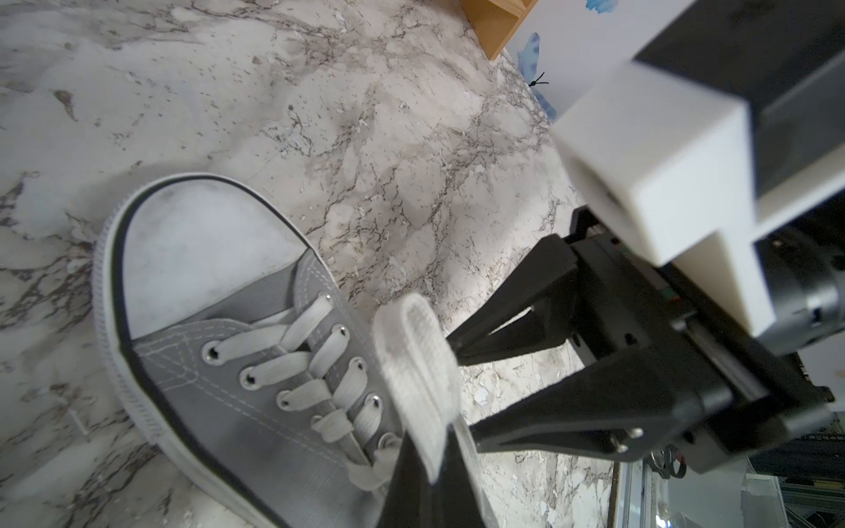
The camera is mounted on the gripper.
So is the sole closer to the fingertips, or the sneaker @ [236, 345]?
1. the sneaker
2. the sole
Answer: 1.
